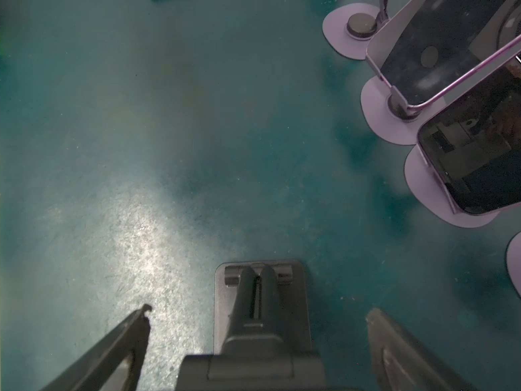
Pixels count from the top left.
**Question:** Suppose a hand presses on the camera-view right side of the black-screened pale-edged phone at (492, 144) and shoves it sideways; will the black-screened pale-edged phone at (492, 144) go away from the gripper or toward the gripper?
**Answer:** toward the gripper

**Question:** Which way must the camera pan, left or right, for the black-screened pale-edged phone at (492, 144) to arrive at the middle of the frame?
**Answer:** right

